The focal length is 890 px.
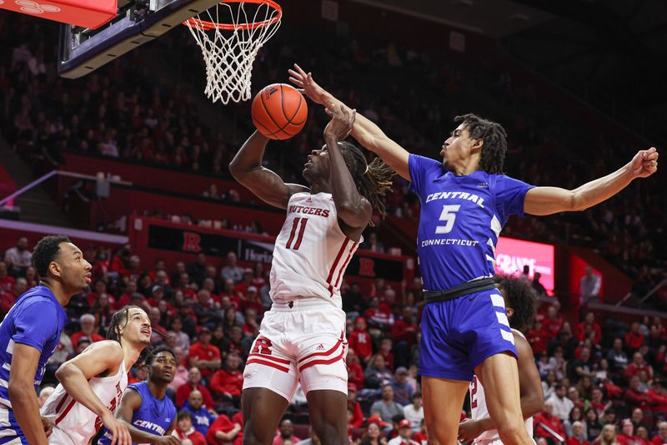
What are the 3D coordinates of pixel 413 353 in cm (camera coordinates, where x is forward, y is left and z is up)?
(1563, -141, -230)

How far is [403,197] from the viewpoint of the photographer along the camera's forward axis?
22719 millimetres

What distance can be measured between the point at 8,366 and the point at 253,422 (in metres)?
1.36

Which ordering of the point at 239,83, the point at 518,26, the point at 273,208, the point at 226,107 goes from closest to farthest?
the point at 239,83 < the point at 273,208 < the point at 226,107 < the point at 518,26

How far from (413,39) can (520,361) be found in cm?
2453

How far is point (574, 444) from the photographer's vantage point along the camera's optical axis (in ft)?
48.2

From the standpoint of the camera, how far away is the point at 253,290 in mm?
15812

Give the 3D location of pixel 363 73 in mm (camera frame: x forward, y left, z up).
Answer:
(26984, -922, 4520)

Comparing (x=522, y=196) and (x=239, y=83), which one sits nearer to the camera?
(x=522, y=196)

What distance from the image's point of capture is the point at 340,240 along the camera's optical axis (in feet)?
17.5

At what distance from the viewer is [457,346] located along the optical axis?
4.80 m

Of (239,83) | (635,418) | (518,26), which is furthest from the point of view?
(518,26)

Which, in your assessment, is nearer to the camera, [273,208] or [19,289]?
[19,289]

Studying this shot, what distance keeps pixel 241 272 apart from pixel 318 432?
38.8ft

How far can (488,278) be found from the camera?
192 inches

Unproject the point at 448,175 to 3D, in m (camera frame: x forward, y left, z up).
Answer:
(5.18, -0.67, 0.27)

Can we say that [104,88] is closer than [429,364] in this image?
No

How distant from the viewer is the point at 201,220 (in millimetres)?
17984

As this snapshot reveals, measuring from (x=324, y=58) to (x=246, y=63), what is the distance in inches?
715

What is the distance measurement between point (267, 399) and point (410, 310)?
1240cm

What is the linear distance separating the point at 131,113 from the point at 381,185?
14921mm

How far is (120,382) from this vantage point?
5.90 meters

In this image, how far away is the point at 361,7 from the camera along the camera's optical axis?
28.0 metres
